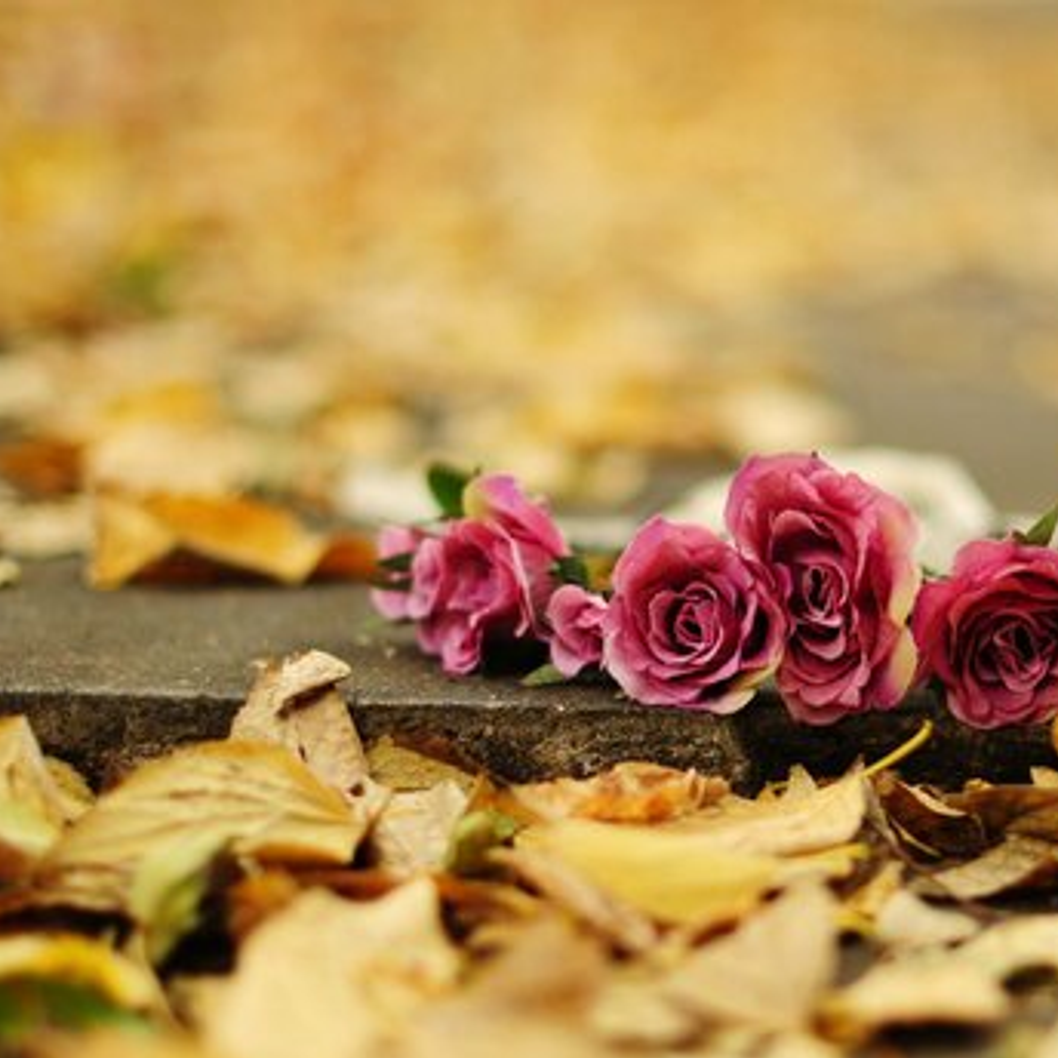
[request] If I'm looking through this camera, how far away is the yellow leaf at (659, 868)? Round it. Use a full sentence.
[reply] The distance from the camera to the yellow leaf at (659, 868) is 53 centimeters.
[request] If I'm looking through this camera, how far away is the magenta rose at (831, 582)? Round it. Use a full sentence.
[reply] The distance from the camera to the magenta rose at (831, 582) is 56 centimeters.
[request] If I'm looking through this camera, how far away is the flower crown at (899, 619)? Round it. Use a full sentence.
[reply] The distance from the camera to the flower crown at (899, 619) is 56 centimeters.
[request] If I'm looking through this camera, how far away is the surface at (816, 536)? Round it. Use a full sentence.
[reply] The distance from the camera to the surface at (816, 536) is 56 centimeters.
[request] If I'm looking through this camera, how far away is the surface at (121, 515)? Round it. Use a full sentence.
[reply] The distance from the camera to the surface at (121, 515) is 68 centimeters.
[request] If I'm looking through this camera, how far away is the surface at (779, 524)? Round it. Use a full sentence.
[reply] The distance from the camera to the surface at (779, 524) is 56 centimeters.
